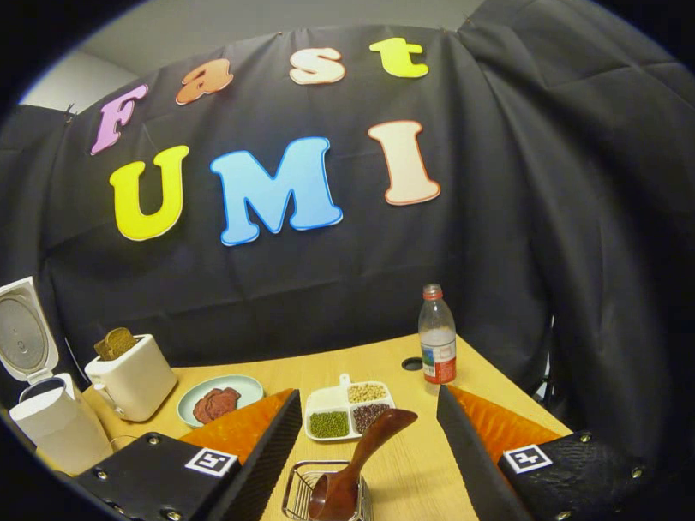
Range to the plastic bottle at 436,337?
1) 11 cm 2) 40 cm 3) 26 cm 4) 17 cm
2) 40 cm
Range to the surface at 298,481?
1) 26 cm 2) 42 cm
1) 26 cm
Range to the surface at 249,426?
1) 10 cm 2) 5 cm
1) 10 cm
